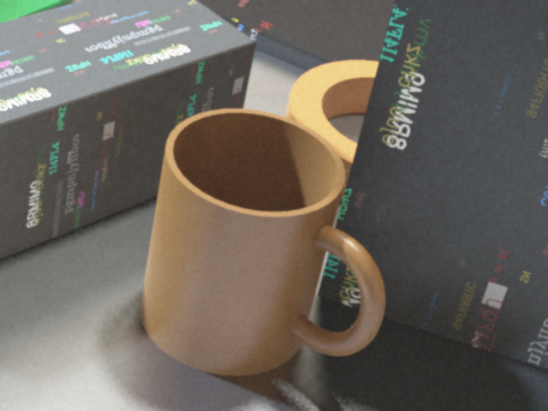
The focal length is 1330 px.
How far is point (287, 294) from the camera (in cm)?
55.3
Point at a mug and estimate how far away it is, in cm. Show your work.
Position in the image: (247, 260)
Edge pixels: (251, 374), (292, 120)
Size in pixels = √((292 - 251)² + (374 - 120)²) = 257 px
Physical size ≈ 11.1 cm
Depth = focal length × physical size / size in pixels = 1330 × 11.1 / 257 = 57.4 cm
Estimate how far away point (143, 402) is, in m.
0.551
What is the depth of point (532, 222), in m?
0.570
